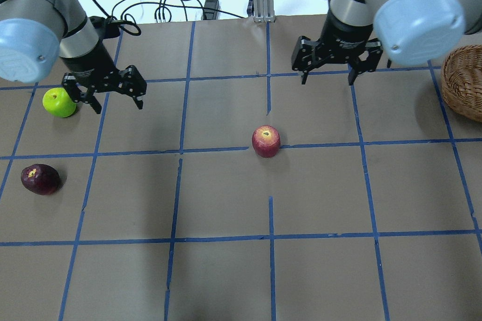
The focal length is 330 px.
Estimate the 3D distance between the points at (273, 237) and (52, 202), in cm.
58.7
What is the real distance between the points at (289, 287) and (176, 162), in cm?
42.8
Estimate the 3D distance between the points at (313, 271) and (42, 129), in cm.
84.9
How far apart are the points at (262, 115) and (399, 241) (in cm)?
47.6
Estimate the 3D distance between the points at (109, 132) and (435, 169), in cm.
89.1
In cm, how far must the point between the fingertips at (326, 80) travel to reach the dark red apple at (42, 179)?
71.8
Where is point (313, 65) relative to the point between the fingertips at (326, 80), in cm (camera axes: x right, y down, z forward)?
-3.5, -1.1, -6.7
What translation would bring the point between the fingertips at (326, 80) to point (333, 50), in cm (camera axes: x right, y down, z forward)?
-1.3, -1.8, -12.5
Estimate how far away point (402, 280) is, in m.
0.734
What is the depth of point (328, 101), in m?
0.937
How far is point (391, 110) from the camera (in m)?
0.910
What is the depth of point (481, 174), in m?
0.826
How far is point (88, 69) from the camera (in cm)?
57.3
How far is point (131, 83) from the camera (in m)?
0.650
